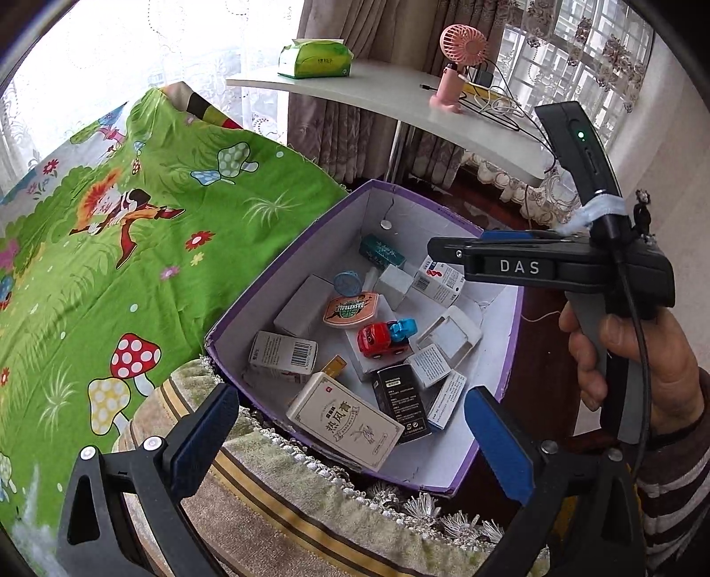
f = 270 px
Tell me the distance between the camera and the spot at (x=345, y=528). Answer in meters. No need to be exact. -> 0.10 meters.
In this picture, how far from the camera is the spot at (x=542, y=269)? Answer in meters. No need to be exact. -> 0.11 meters.
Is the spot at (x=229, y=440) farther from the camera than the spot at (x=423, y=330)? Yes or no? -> No.
